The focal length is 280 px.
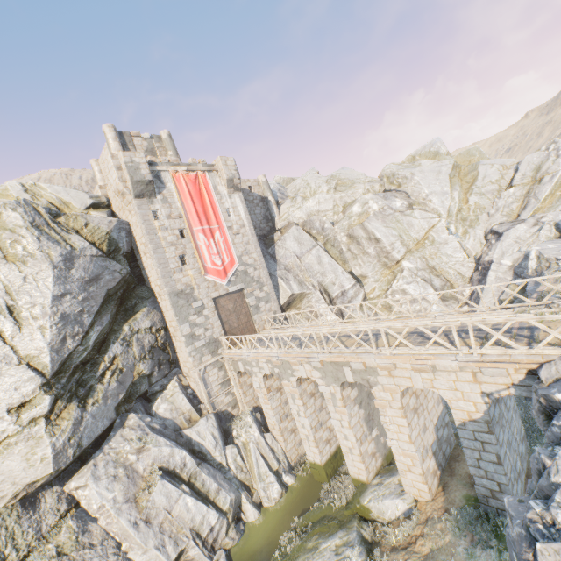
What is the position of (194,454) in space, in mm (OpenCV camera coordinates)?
(-5127, 10332, 16656)

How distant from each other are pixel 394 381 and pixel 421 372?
1.42 m

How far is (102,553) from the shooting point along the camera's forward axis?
12469mm

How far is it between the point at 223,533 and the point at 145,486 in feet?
15.7

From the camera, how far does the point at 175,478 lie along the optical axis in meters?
14.9

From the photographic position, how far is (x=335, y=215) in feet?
102

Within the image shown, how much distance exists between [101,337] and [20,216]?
7.74 meters

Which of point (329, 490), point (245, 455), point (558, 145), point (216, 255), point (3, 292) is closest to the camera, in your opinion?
point (3, 292)

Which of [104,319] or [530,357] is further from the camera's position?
[104,319]

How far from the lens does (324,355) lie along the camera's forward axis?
525 inches

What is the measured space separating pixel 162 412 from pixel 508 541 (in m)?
16.8

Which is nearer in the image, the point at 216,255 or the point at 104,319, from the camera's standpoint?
the point at 104,319

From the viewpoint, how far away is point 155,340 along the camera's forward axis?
1881 centimetres

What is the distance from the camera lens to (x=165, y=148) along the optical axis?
25.9 metres

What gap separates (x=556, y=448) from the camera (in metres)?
5.46

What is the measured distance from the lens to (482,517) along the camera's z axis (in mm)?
10195

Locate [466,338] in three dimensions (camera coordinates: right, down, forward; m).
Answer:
(6.93, 2.17, 10.43)

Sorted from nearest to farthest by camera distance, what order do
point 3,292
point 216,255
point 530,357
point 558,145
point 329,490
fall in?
1. point 530,357
2. point 3,292
3. point 329,490
4. point 216,255
5. point 558,145

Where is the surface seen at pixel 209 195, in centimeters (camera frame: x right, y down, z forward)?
(-554, -664, 2202)

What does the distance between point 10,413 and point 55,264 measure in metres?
7.19

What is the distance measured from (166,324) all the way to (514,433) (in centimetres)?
1964

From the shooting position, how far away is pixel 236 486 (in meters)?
16.5

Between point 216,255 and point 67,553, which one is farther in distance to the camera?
point 216,255
